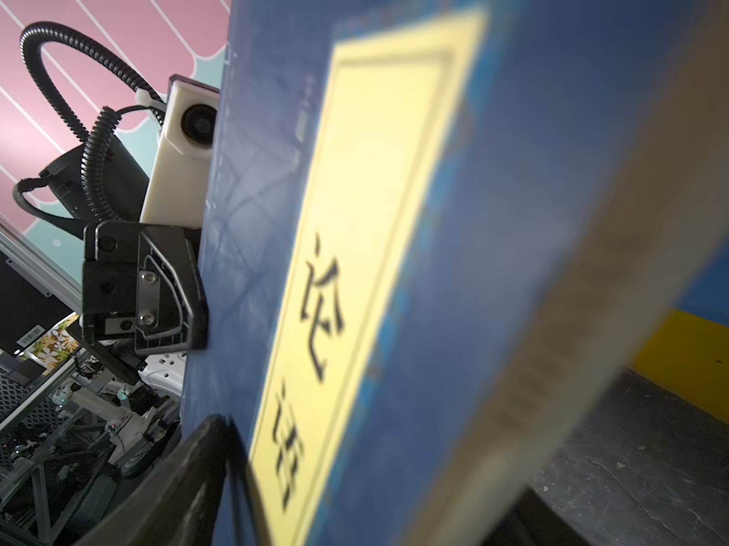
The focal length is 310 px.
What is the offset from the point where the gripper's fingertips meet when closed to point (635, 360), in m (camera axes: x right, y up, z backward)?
(0.293, -0.038, -0.258)

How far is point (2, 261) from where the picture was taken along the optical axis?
61.4 centimetres

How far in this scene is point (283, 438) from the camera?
64 mm

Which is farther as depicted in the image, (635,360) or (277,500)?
(635,360)

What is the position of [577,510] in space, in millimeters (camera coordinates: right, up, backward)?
(190, -201, -304)

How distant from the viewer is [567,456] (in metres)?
0.336

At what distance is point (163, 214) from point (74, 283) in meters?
0.660

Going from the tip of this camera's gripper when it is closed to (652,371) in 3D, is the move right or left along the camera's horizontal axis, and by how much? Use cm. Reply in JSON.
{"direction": "right", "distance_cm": 29.6}

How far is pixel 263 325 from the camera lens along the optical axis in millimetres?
73

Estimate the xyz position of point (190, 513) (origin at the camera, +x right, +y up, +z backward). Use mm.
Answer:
(-39, -50, -66)

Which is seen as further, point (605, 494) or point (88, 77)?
point (88, 77)

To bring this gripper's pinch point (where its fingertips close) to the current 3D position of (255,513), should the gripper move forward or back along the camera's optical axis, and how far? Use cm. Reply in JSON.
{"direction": "back", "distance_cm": 2.1}

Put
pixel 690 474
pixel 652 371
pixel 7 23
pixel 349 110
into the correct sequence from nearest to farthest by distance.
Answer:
pixel 349 110
pixel 690 474
pixel 652 371
pixel 7 23

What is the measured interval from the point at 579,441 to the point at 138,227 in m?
0.428

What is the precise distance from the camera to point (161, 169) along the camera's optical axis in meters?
0.158

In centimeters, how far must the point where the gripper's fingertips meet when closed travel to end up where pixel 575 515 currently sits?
32.7

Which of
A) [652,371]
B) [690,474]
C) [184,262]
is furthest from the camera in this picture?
[652,371]

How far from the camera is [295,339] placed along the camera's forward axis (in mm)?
61

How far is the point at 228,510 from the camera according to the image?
85 millimetres

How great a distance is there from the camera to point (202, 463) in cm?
7.2

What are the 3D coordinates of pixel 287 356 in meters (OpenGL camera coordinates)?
(-0.016, -0.016, -0.063)

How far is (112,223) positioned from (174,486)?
0.142 meters

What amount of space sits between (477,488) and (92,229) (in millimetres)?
198

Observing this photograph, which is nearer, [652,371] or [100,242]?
[100,242]

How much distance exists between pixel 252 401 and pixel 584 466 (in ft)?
1.222

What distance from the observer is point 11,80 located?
49.1 cm

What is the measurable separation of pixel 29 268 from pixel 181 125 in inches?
27.86
